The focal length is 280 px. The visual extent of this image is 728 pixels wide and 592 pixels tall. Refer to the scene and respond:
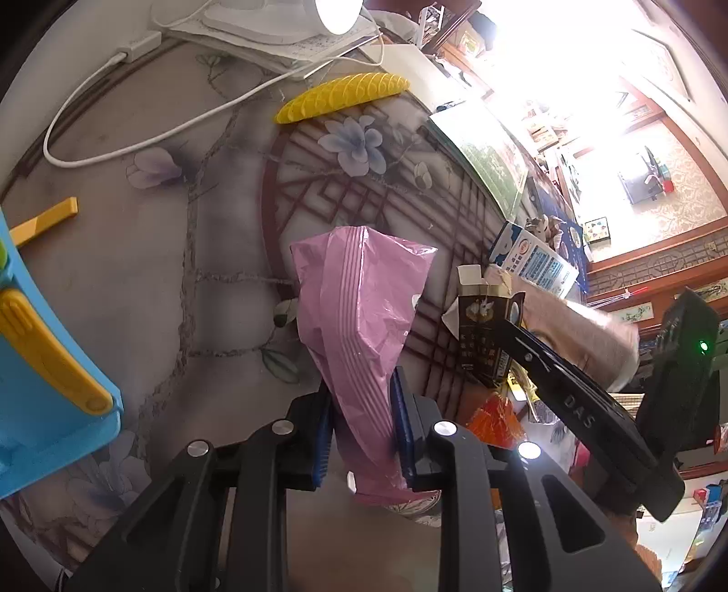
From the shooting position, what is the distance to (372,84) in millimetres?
219

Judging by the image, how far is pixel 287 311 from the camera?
0.167m

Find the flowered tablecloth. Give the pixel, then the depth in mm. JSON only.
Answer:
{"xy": [219, 255], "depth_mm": 151}

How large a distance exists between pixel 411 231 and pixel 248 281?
144mm

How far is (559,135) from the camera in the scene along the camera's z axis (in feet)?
9.659

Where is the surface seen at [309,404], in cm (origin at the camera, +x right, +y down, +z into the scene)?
(-1.9, 3.4, 9.2)

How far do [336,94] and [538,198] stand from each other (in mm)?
435

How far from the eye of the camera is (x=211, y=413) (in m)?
0.131

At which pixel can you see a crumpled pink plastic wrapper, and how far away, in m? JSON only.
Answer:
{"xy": [360, 310], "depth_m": 0.097}

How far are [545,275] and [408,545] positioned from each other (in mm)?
298

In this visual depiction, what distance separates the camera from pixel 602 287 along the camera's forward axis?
1.886m

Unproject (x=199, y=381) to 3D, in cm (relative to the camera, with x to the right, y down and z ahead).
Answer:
(-9.1, 4.1, 13.1)

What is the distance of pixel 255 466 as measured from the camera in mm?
60

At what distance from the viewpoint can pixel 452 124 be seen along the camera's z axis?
1.017 feet

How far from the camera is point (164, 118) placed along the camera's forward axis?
0.138 m

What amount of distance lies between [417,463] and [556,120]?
16.893 feet

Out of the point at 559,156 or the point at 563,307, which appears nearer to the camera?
the point at 563,307

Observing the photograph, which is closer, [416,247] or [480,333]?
[416,247]

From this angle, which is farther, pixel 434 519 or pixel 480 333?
pixel 480 333
